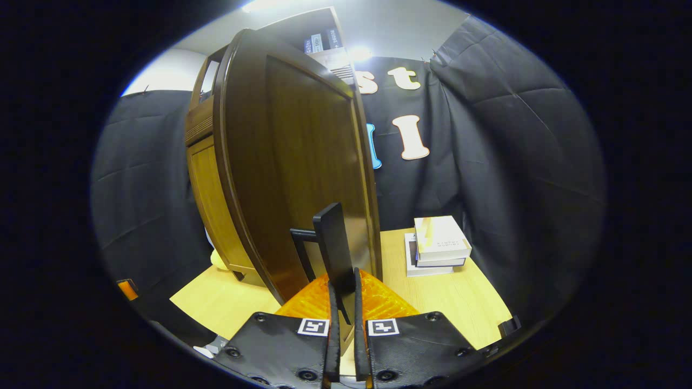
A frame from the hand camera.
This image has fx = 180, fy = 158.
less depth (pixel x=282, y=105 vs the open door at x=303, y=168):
pixel x=282, y=105
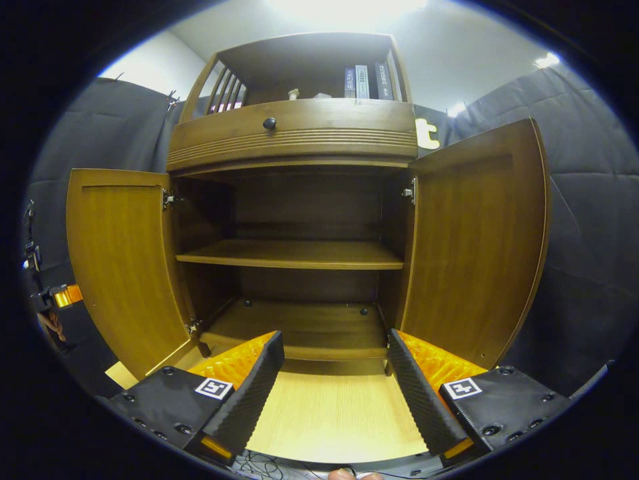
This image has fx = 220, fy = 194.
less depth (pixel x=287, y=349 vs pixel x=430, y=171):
pixel x=430, y=171
